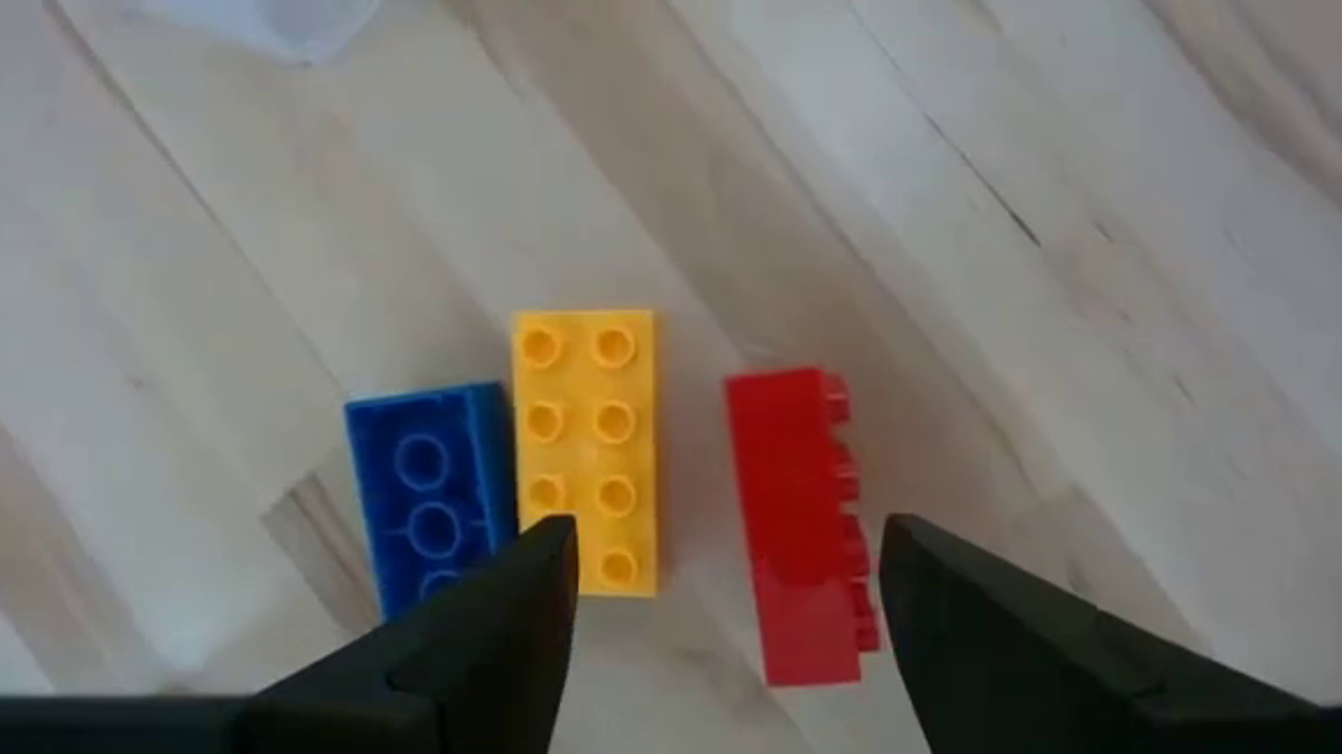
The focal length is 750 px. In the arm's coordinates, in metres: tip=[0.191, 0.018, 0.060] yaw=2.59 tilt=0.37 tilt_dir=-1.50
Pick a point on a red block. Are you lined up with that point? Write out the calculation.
Red block: pixel (787, 405)
Spot straight below the gripper: (759, 504)
Offset right in the picture ≈ 0.005 m
Offset up in the picture ≈ 0.018 m
Picture right, in the arm's axes = (cos(yaw), sin(yaw)) = (cos(2.59), sin(2.59)) = (-0.852, 0.524)
Picture up, in the arm's axes = (-sin(yaw), cos(yaw)) = (-0.524, -0.852)
Move = offset right * picture right + offset up * picture up = 0.005 * (-0.852, 0.524) + 0.018 * (-0.524, -0.852) = (-0.014, -0.013) m
Goal = tip + move = (0.191, 0.018) + (-0.014, -0.013) = (0.177, 0.005) m
Length of the move = sqrt((-0.014)^2 + (-0.013)^2) = 0.019 m
Lined up (within 0.02 m)? 0.019 < 0.02, so yes
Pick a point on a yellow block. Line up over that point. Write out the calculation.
Yellow block: pixel (584, 350)
Spot straight below the gripper: (759, 504)
Offset right in the picture ≈ -0.039 m
Offset up in the picture ≈ 0.030 m
Picture right, in the arm's axes = (cos(yaw), sin(yaw)) = (cos(2.59), sin(2.59)) = (-0.852, 0.524)
Picture up, in the arm's axes = (-sin(yaw), cos(yaw)) = (-0.524, -0.852)
Move = offset right * picture right + offset up * picture up = -0.039 * (-0.852, 0.524) + 0.030 * (-0.524, -0.852) = (0.018, -0.046) m
Goal = tip + move = (0.191, 0.018) + (0.018, -0.046) = (0.209, -0.028) m
Length of the move = sqrt(0.018^2 + (-0.046)^2) = 0.049 m
Lined up before moving (within 0.02 m)? 0.049 >= 0.02, so no
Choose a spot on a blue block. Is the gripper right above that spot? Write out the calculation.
Blue block: pixel (433, 435)
Spot straight below the gripper: (759, 504)
Offset right in the picture ≈ -0.074 m
Offset up in the picture ≈ 0.011 m
Picture right, in the arm's axes = (cos(yaw), sin(yaw)) = (cos(2.59), sin(2.59)) = (-0.852, 0.524)
Picture up, in the arm's axes = (-sin(yaw), cos(yaw)) = (-0.524, -0.852)
Move = offset right * picture right + offset up * picture up = -0.074 * (-0.852, 0.524) + 0.011 * (-0.524, -0.852) = (0.057, -0.048) m
Goal = tip + move = (0.191, 0.018) + (0.057, -0.048) = (0.248, -0.030) m
Length of the move = sqrt(0.057^2 + (-0.048)^2) = 0.075 m
Lined up (within 0.02 m)? 0.075 >= 0.02, so no
